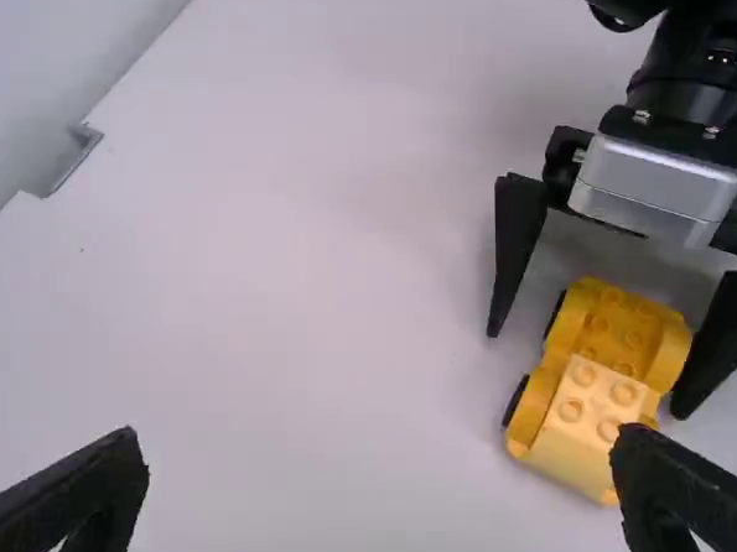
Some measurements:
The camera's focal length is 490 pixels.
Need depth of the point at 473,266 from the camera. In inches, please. around 10.7 in
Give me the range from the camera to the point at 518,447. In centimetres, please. around 20.7 cm
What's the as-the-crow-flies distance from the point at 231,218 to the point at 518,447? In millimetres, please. around 218 mm
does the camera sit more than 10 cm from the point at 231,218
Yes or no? yes
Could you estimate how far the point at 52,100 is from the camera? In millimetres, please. around 377 mm
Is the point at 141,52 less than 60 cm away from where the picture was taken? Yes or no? yes
